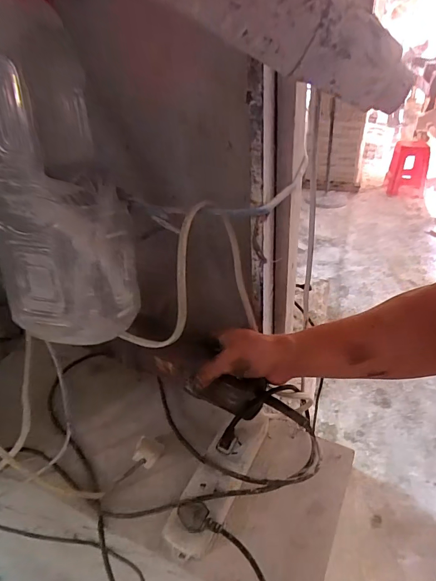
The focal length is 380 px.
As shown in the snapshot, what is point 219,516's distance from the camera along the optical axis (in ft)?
1.372

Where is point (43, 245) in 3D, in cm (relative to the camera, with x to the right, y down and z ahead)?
(-14.2, -3.3, 35.5)

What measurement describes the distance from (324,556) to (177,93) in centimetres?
53.9

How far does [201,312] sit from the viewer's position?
59.7 centimetres

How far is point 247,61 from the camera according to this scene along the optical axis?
38.3 centimetres

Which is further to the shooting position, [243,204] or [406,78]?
[243,204]

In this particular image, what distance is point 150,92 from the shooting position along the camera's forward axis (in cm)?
46.2

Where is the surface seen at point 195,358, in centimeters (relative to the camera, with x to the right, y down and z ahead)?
(-2.5, 9.1, 48.0)

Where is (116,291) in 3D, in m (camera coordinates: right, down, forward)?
(-0.093, 0.006, 0.388)

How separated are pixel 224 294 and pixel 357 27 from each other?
0.378 m

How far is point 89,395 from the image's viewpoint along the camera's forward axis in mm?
556

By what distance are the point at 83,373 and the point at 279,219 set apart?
1.132 feet

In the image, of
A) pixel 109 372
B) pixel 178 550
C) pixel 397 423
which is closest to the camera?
pixel 178 550

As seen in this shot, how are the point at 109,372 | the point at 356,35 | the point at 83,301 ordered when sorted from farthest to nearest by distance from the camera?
1. the point at 109,372
2. the point at 83,301
3. the point at 356,35

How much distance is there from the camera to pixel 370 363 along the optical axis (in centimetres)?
38.7

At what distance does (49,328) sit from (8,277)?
0.179 ft

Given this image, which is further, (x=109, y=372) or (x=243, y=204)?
(x=109, y=372)

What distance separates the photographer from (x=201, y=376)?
423 millimetres

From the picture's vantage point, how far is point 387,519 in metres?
1.125

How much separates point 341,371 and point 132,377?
1.042ft

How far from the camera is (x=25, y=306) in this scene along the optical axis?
1.239 ft

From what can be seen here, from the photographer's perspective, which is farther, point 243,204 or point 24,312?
point 243,204
